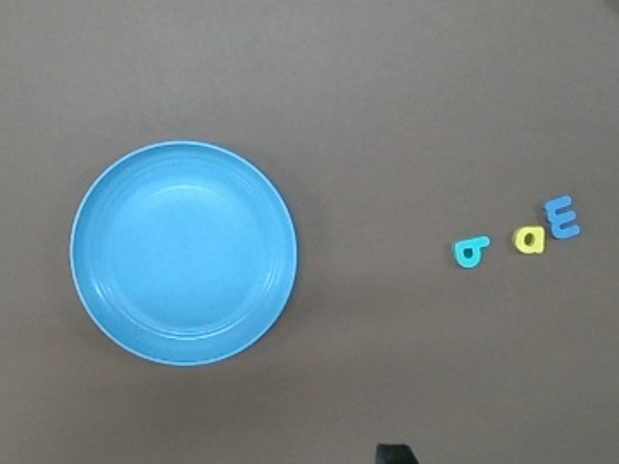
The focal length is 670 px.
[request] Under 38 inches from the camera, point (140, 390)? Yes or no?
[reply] yes
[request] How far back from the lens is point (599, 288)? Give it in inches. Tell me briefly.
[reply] About 25.2 inches from the camera.
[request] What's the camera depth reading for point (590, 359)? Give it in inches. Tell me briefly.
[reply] About 25.5 inches.
